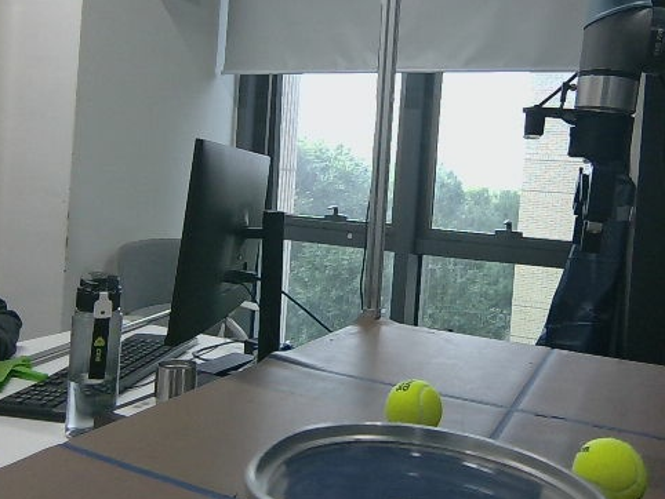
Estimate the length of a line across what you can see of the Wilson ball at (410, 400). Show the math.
True size ≈ 6.2 cm
Opposite edges: (387, 398), (440, 404)
Size in the image = √((440 − 387)² + (404 − 398)²) = 53 px
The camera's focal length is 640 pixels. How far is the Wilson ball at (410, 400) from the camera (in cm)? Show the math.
Distance from the camera = focal length × true size / size in the image = 640 × 6.2 / 53 = 74.9 cm
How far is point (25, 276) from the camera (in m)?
2.229
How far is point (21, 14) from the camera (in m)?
2.211
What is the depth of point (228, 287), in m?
1.191
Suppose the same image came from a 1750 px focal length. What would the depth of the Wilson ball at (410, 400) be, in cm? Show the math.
Distance from the camera = focal length × true size / size in the image = 1750 × 6.2 / 53 = 204.7 cm
